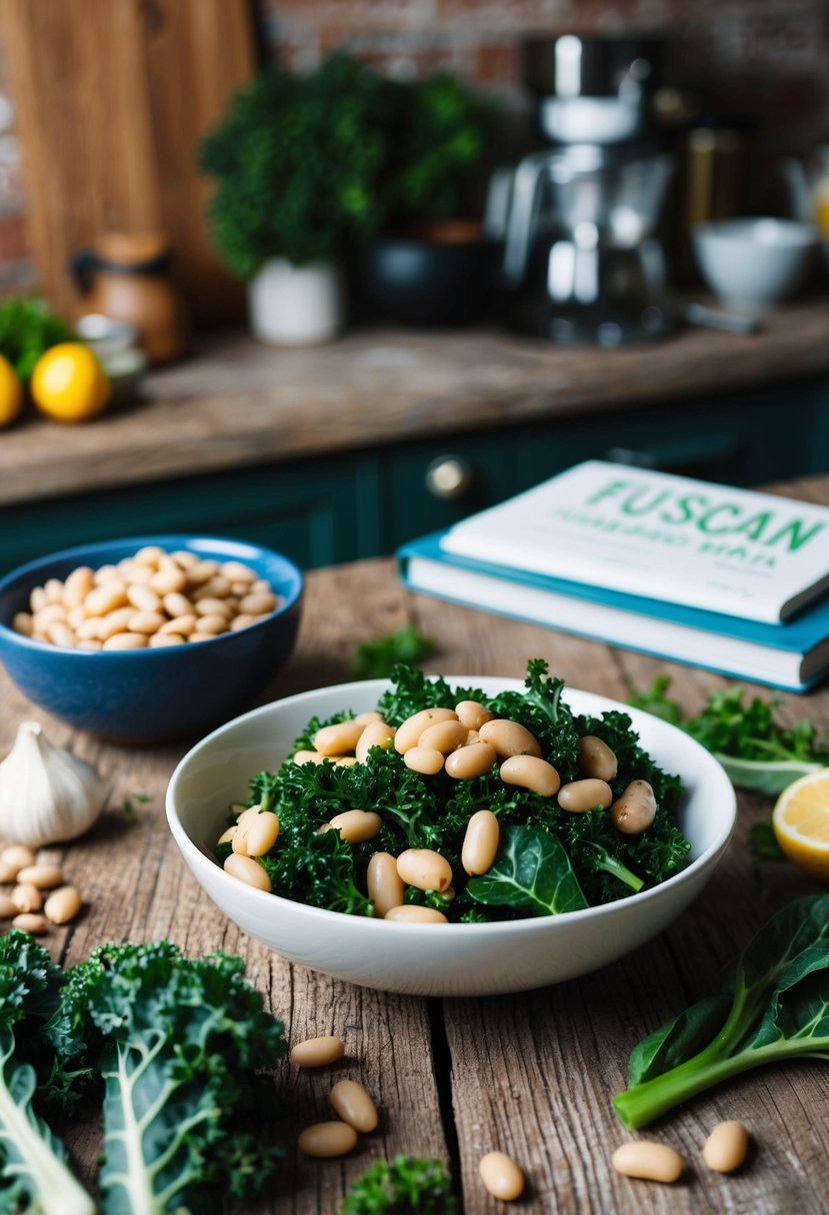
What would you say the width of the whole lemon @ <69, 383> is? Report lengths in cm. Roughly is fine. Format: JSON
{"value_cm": 6}

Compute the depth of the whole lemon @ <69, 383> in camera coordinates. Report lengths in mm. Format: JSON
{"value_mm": 1467}

